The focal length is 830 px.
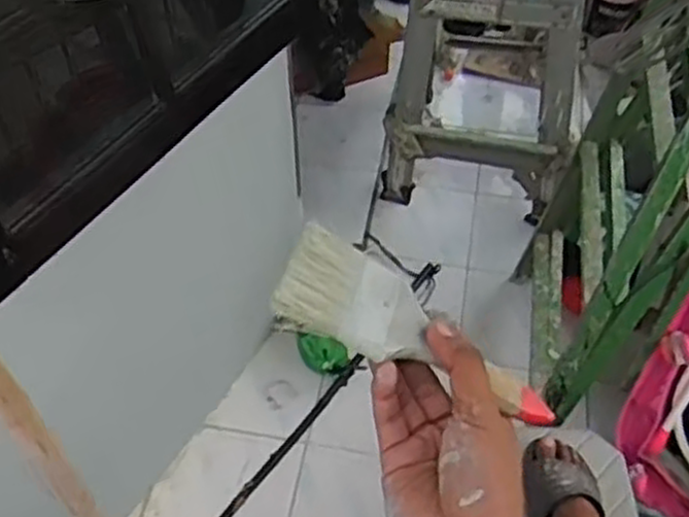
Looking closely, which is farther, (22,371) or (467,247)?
(467,247)

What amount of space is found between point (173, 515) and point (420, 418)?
134.8cm

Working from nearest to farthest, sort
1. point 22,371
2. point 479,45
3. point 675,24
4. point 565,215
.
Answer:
point 675,24 < point 22,371 < point 565,215 < point 479,45

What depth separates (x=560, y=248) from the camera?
1.93m

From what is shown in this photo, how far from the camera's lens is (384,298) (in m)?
0.46

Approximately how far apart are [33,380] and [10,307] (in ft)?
0.54

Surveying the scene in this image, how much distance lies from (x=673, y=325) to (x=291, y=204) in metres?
0.93

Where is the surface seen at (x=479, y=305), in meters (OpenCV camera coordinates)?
(0.342, 0.119, 2.119)

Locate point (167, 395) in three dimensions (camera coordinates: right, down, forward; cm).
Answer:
(-39.1, 30.4, 181.8)

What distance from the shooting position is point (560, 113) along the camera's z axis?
6.835 feet

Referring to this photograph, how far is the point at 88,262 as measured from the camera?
169.3cm

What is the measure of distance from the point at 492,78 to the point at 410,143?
30.31 inches

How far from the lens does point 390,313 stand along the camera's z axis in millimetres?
456

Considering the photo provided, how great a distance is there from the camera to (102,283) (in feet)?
5.64

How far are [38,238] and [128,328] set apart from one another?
84.8 centimetres

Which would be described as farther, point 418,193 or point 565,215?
point 418,193

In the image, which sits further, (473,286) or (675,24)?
(473,286)

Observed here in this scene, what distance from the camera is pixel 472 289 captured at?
213.7 centimetres

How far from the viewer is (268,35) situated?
1.24 meters

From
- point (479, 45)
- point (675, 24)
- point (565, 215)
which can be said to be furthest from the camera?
point (479, 45)

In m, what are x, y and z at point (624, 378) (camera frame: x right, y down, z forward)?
(0.544, 0.233, 1.634)

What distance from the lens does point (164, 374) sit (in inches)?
71.37

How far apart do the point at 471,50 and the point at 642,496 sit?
1728 millimetres
